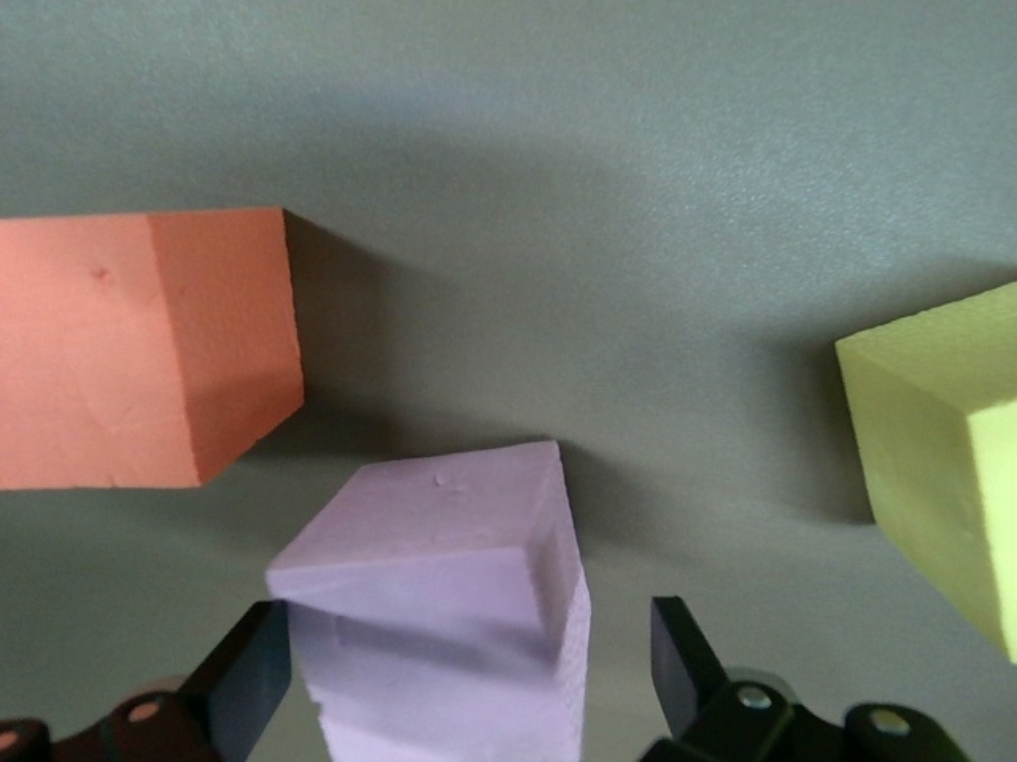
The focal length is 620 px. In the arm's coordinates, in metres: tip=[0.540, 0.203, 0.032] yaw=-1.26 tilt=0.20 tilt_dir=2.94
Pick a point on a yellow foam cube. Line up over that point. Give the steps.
Yellow foam cube: at (930, 377)
Going straight down, the gripper lands at: (471, 607)
Gap right in the picture: about 0.104 m
Gap up in the picture: about 0.066 m
Picture right, in the arm's axes = (cos(yaw), sin(yaw)) = (cos(-1.26), sin(-1.26)) = (0.306, -0.952)
Picture up, in the arm's axes = (-sin(yaw), cos(yaw)) = (0.952, 0.306)
Move = gap right * picture right + gap up * picture up = 0.104 * (0.306, -0.952) + 0.066 * (0.952, 0.306) = (0.095, -0.079) m
Goal = tip + move = (0.540, 0.203) + (0.095, -0.079) = (0.635, 0.124) m
Length of the move = sqrt(0.095^2 + (-0.079)^2) = 0.124 m
Lined up to begin with (within 0.02 m)? 0.124 >= 0.02, so no
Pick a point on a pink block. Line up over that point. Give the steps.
Pink block: at (433, 586)
Going straight down, the gripper lands at: (471, 607)
Gap right in the picture: about -0.004 m
Gap up in the picture: about 0.023 m
Picture right, in the arm's axes = (cos(yaw), sin(yaw)) = (cos(-1.26), sin(-1.26)) = (0.306, -0.952)
Picture up, in the arm's axes = (-sin(yaw), cos(yaw)) = (0.952, 0.306)
Move = gap right * picture right + gap up * picture up = -0.004 * (0.306, -0.952) + 0.023 * (0.952, 0.306) = (0.021, 0.011) m
Goal = tip + move = (0.540, 0.203) + (0.021, 0.011) = (0.561, 0.214) m
Length of the move = sqrt(0.021^2 + 0.011^2) = 0.024 m
Lined up to begin with (within 0.02 m)? 0.024 >= 0.02, so no
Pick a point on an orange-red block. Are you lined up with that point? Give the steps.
Orange-red block: at (150, 353)
Going straight down, the gripper lands at: (471, 607)
Gap right in the picture: about -0.060 m
Gap up in the picture: about 0.076 m
Picture right, in the arm's axes = (cos(yaw), sin(yaw)) = (cos(-1.26), sin(-1.26)) = (0.306, -0.952)
Picture up, in the arm's axes = (-sin(yaw), cos(yaw)) = (0.952, 0.306)
Move = gap right * picture right + gap up * picture up = -0.060 * (0.306, -0.952) + 0.076 * (0.952, 0.306) = (0.054, 0.080) m
Goal = tip + move = (0.540, 0.203) + (0.054, 0.080) = (0.594, 0.283) m
Length of the move = sqrt(0.054^2 + 0.080^2) = 0.097 m
Lined up (within 0.02 m)? 0.097 >= 0.02, so no
